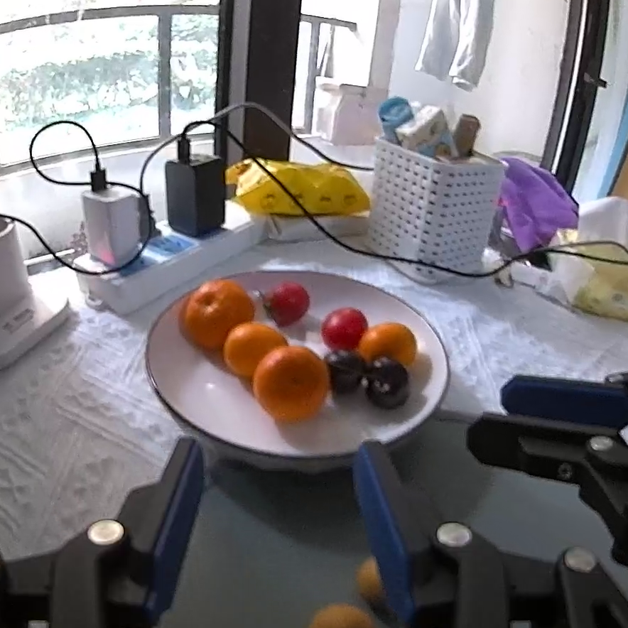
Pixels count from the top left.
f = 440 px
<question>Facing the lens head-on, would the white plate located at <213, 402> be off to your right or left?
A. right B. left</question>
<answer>A</answer>
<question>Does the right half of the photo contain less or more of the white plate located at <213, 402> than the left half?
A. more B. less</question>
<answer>B</answer>
